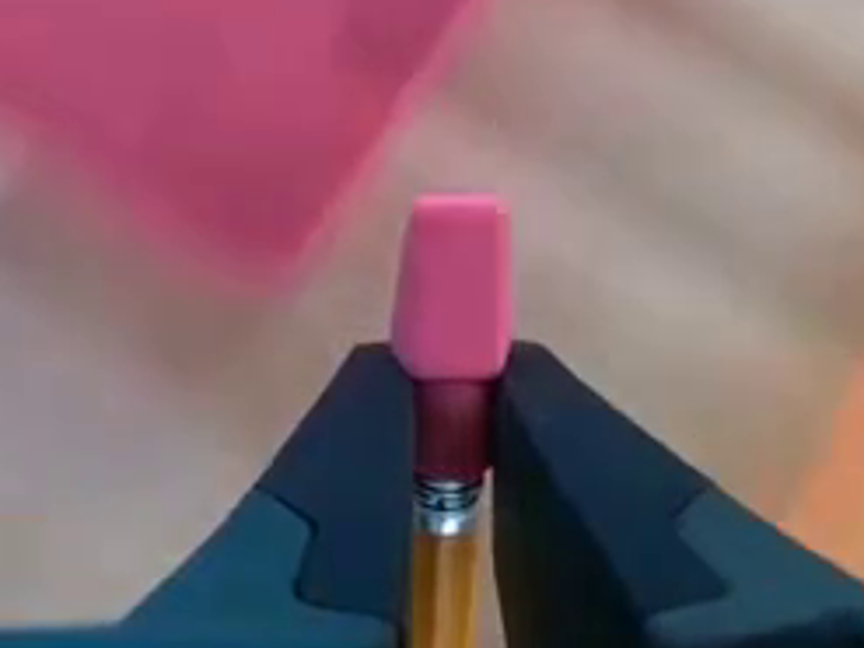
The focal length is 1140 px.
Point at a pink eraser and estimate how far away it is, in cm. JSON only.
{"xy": [456, 257], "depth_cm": 10.2}
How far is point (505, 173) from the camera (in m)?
0.276
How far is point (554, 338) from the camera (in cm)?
26.8
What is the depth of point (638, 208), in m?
0.273
